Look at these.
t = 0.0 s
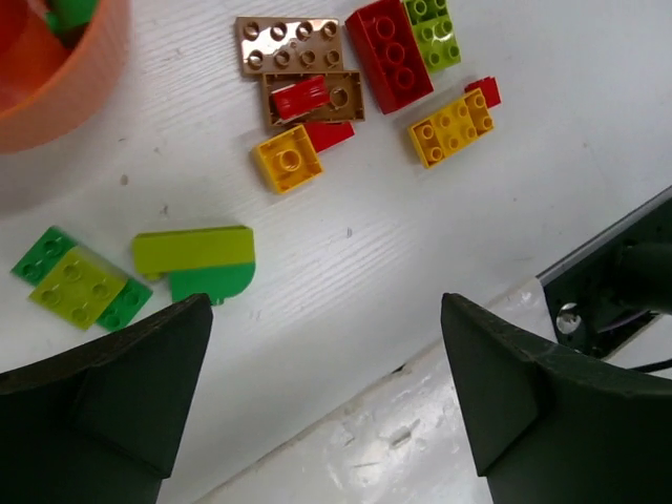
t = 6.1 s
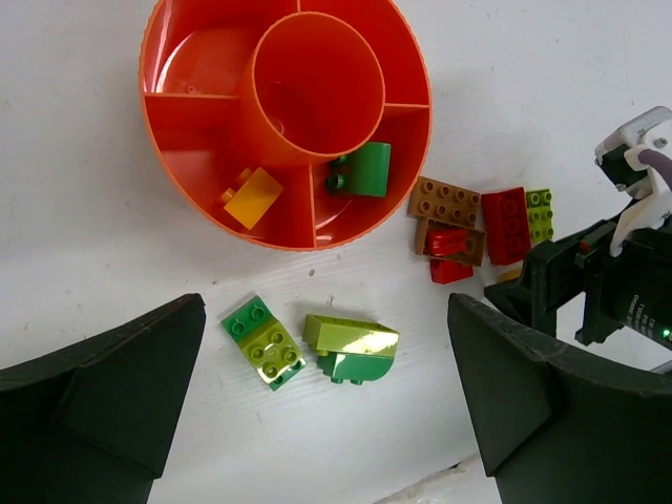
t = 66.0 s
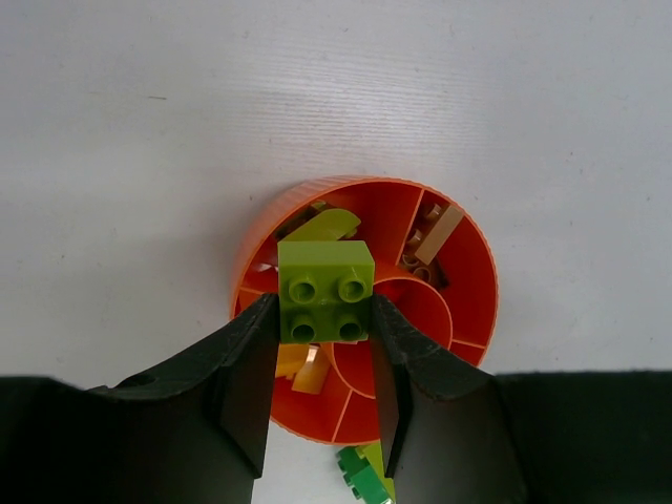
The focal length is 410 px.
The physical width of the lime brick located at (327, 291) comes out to 3 centimetres.
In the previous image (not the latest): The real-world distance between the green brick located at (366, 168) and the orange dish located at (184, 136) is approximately 11 centimetres.
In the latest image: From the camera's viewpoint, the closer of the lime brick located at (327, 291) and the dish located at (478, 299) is the lime brick.
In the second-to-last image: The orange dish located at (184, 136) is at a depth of 25 centimetres.
